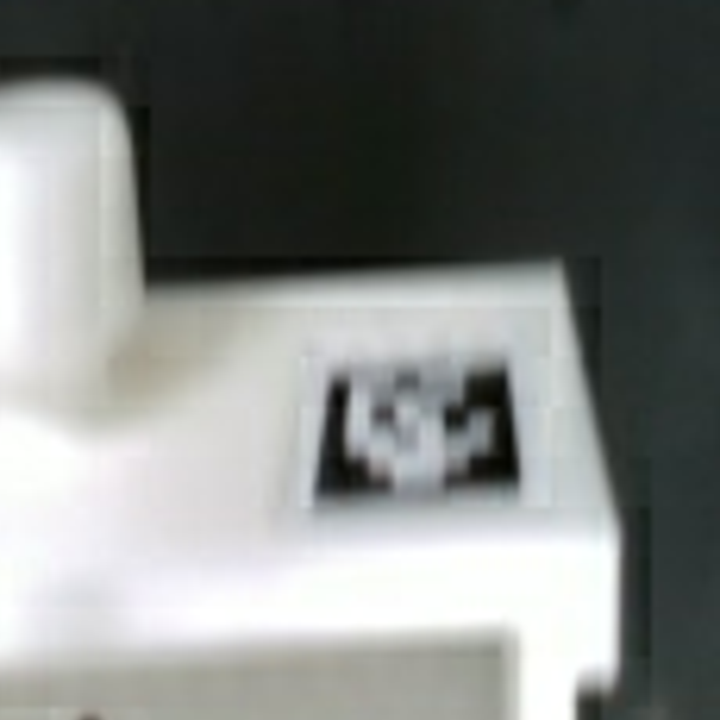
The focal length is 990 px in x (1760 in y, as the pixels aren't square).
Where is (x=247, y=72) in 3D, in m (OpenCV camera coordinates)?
(-0.019, -0.027, 0.168)

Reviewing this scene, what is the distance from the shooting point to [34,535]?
0.09 metres

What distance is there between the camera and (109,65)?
0.556ft

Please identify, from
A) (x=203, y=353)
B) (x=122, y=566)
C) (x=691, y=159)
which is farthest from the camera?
(x=691, y=159)

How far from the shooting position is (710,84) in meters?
0.16

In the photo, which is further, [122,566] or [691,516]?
[691,516]

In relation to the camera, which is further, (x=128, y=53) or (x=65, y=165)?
(x=128, y=53)

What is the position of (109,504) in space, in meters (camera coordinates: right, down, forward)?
(-0.022, 0.007, 0.092)

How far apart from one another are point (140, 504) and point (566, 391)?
0.04 meters

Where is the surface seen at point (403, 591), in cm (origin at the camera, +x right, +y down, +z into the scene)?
(0.4, 1.1, 8.3)

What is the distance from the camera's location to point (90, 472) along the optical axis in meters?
0.10

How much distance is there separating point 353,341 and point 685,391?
0.09m

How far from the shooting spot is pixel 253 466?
0.09m

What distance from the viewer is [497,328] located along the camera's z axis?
4.40 inches

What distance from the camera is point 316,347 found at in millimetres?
111

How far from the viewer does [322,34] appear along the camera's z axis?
166 mm

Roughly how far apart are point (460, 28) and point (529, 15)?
12 mm

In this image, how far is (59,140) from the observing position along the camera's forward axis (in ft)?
0.31

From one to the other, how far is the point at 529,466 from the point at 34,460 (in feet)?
0.15

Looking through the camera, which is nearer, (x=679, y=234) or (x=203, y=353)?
(x=203, y=353)

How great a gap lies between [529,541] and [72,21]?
0.371 ft

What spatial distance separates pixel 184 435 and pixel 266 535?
1.6 centimetres

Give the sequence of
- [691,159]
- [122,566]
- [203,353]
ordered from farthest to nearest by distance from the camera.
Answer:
[691,159] → [203,353] → [122,566]
